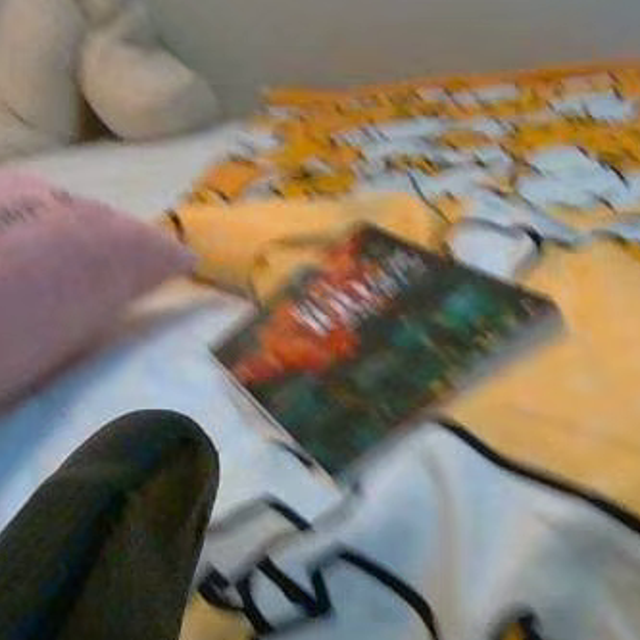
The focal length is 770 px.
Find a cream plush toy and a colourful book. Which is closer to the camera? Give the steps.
Cream plush toy: pixel (75, 39), depth ~ 127.1 cm
Colourful book: pixel (379, 329), depth ~ 43.8 cm
Comparison: 43.8 < 127.1
Closer: colourful book
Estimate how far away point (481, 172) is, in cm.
85.9
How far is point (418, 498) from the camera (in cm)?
32.6
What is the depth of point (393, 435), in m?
0.359
